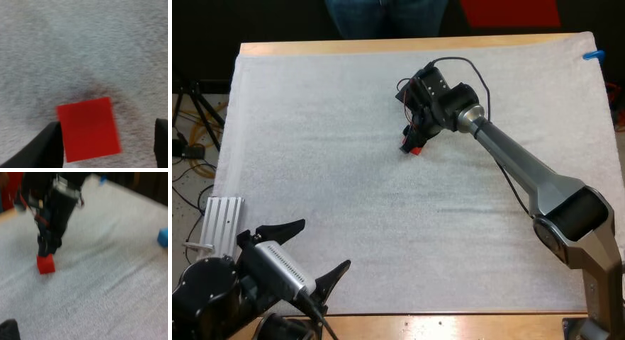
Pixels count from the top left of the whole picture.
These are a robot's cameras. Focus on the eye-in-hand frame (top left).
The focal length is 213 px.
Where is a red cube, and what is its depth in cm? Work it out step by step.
Pixel: (88, 129)
Endpoints: (83, 101), (94, 158)
Span in the image = √((94 − 83)² + (158 − 101)²) = 58 px
True span ≈ 3.5 cm
Distance from the camera = focal length × true span / span in the image = 213 × 3.5 / 58 = 12.9 cm
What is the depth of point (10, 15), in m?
0.168
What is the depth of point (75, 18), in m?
0.171
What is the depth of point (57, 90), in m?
0.170
